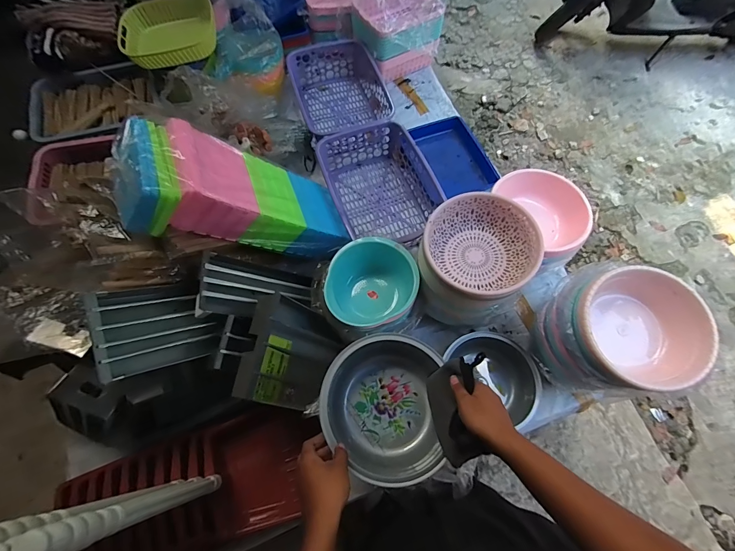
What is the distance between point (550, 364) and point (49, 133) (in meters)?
1.650

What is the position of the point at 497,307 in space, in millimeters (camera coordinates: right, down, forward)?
(305, 74, 800)

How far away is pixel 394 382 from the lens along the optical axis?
69.0 centimetres

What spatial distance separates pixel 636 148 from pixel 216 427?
2239mm

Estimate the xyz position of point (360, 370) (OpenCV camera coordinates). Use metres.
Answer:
(-0.014, 0.196, 0.698)

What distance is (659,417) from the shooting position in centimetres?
126.4

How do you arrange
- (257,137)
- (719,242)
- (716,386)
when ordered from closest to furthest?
1. (257,137)
2. (716,386)
3. (719,242)

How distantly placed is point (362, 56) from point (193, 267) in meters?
1.051

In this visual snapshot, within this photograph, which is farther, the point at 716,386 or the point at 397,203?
the point at 716,386

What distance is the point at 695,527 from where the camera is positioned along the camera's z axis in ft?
3.679

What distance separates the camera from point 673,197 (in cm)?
163.0

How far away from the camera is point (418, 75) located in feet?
4.457

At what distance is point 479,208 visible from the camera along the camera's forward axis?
80.3cm

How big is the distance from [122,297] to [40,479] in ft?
3.521

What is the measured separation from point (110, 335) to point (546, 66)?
7.953ft

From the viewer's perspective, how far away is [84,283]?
2.244 ft

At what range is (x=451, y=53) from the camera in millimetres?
1982

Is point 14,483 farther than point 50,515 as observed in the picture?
Yes

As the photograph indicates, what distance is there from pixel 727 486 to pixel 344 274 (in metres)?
1.486

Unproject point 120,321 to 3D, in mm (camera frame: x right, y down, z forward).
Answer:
(-480, 90, 650)

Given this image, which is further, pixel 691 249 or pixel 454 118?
pixel 691 249

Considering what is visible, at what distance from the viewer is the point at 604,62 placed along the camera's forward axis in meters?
1.979

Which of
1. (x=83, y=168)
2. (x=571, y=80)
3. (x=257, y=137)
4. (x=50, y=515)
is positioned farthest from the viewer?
(x=571, y=80)
